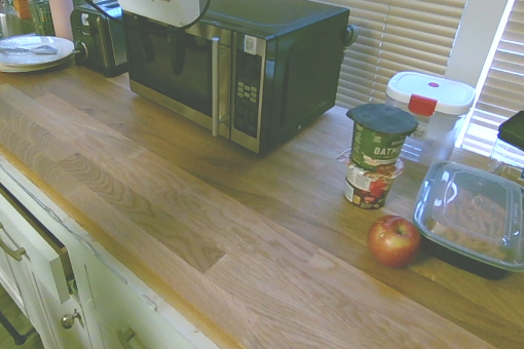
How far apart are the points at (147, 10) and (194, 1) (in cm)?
10.8
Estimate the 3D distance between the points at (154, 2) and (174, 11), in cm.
5.3
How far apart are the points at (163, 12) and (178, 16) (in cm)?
3.9
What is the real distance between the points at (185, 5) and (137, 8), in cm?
13.7
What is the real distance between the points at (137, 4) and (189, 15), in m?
0.134
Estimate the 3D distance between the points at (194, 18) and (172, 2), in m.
0.043
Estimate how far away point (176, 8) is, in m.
0.637
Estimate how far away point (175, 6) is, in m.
0.637
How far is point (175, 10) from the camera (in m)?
0.642
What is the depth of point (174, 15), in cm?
65.0
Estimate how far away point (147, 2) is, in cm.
69.3
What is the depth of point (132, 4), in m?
0.734
